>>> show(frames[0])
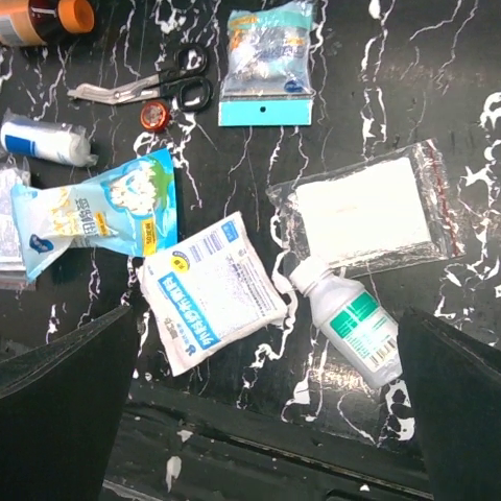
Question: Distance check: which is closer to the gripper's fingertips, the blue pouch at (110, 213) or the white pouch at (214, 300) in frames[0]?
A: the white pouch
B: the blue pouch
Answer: A

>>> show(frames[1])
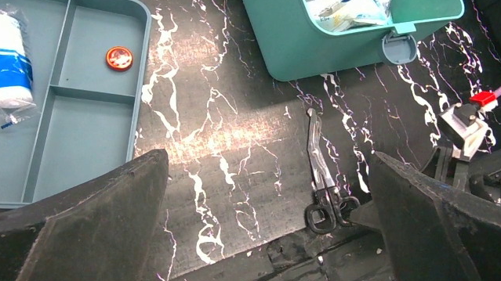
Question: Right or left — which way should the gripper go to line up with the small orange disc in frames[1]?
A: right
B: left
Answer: B

